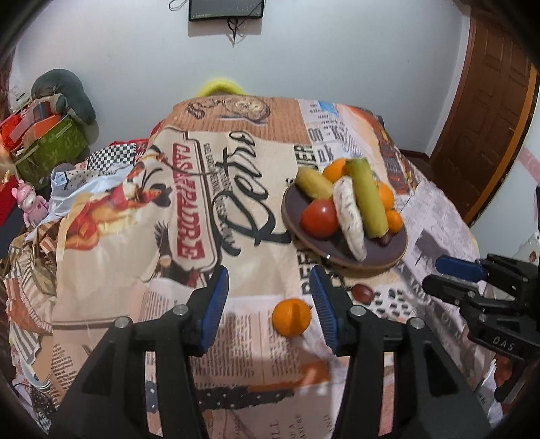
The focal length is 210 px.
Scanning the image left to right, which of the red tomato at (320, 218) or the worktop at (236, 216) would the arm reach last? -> The red tomato
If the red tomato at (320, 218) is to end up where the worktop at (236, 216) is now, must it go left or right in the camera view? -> Left
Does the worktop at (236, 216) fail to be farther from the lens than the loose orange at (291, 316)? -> No
